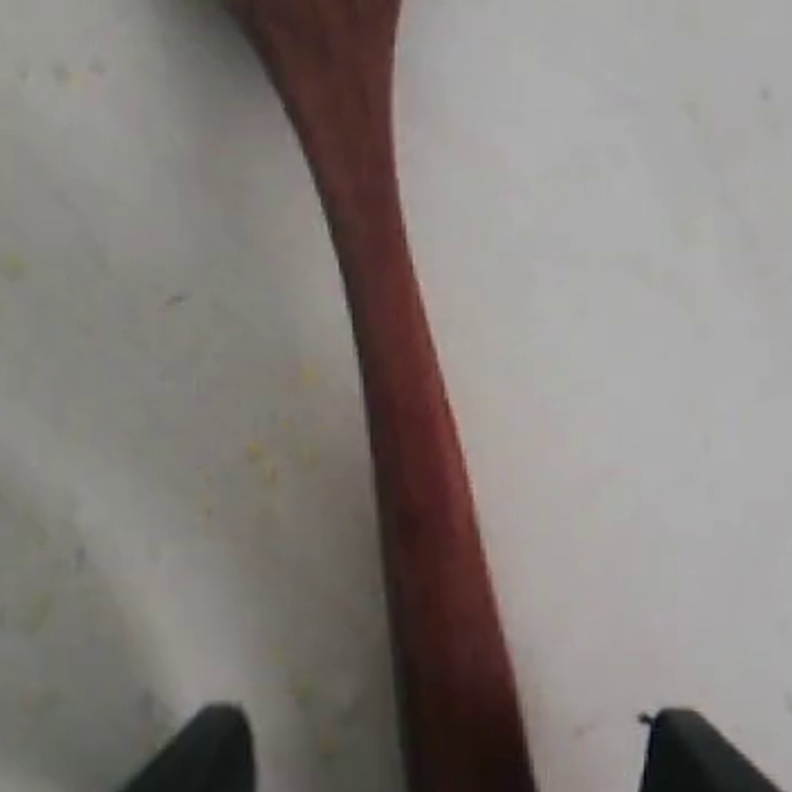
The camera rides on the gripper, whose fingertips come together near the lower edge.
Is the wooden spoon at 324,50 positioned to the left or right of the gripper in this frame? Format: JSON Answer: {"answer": "left"}
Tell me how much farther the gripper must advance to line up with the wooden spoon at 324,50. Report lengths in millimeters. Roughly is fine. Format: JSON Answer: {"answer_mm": 38}
